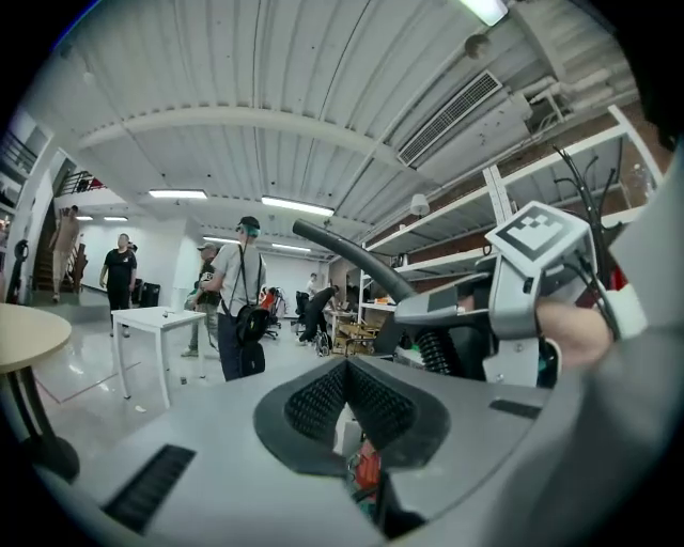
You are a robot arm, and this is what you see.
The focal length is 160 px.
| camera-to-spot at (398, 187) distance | 8.1 ft. |
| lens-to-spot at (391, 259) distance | 9.5 ft. |
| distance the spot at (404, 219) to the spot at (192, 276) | 19.9 ft. |
